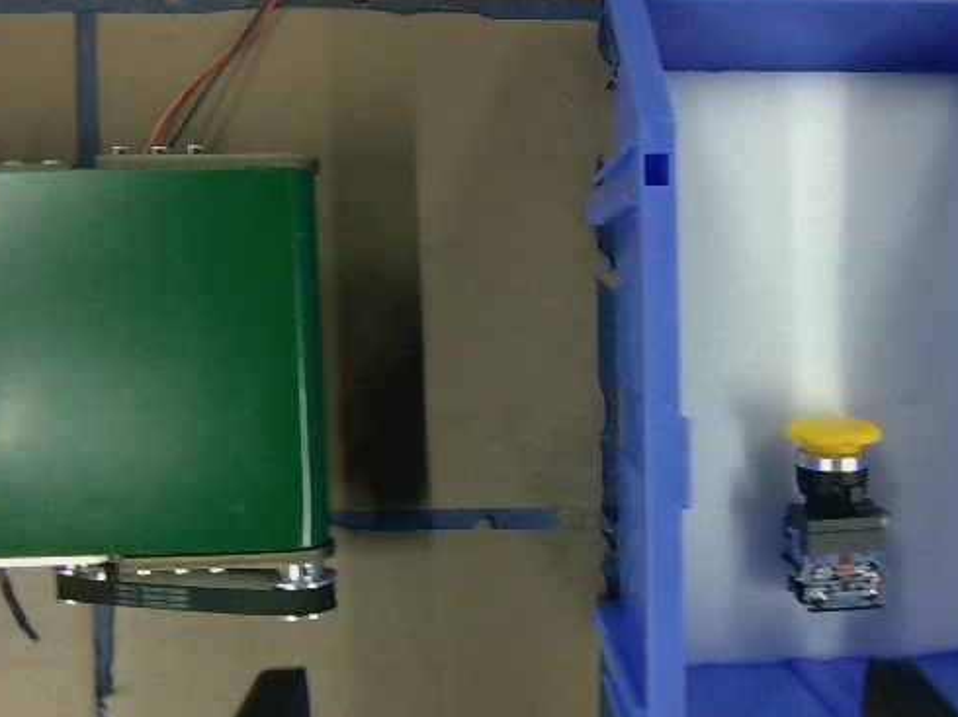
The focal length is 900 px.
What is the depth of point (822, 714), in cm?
36.2
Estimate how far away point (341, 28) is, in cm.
41.4
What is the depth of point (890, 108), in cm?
39.9
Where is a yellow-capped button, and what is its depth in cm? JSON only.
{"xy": [829, 436], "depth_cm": 37.1}
